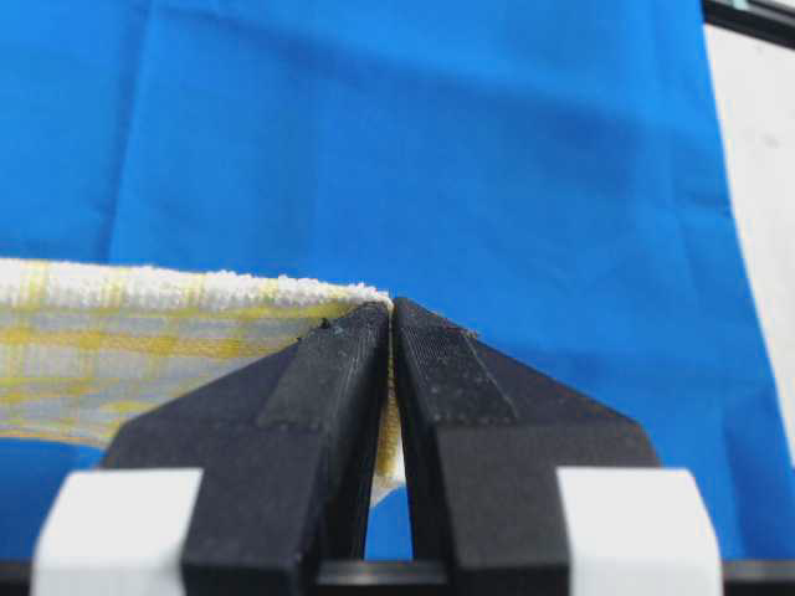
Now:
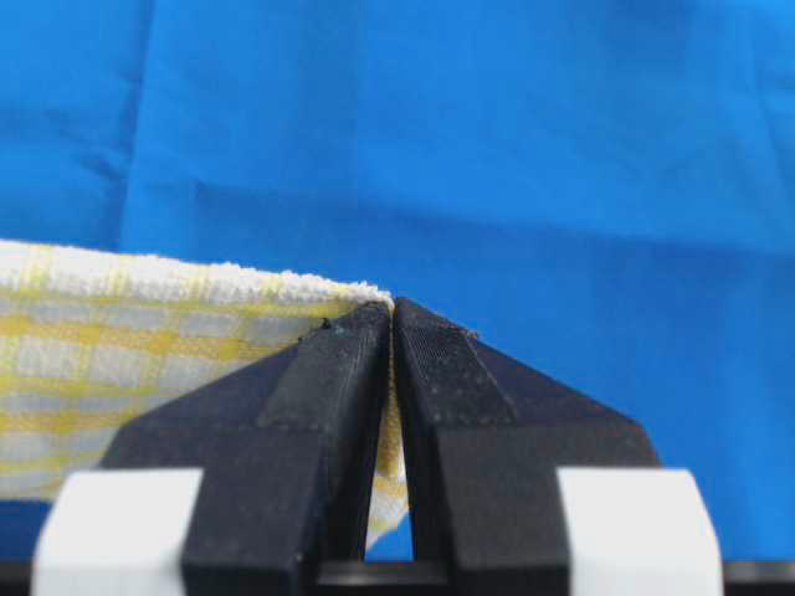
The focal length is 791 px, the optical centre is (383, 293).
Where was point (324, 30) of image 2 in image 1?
[275, 155]
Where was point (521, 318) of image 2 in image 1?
hidden
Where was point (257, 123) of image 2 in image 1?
[212, 245]
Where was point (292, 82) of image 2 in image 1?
[245, 205]
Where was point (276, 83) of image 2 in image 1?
[230, 207]
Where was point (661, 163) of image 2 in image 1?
[581, 270]
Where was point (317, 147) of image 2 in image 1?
[266, 265]
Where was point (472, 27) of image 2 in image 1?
[411, 148]
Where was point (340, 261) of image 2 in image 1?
hidden
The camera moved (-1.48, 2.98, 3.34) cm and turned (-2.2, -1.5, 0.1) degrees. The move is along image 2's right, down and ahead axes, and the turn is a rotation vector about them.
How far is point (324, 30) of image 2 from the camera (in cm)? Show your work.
Same point in image 1: (275, 155)
Lens distortion: small
Without the rotation = (275, 155) rotated by (2.2, 1.5, -0.1) degrees = (295, 124)
Parallax in y = 124 − 30 = 94 px
Pixels from centre = 124 − 293 = -169 px
Depth = (focal length × move down − pixels from centre × move ahead) ÷ parallax = (791 × 2.98 − (-169) × 3.34) ÷ 94 = (2357.18 − (-564.46)) ÷ 94 = 2921.64 ÷ 94 = 31.1 cm
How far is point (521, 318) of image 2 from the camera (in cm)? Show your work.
Same point in image 1: hidden, so can't triangulate
Estimated depth ≈ 28.6 cm
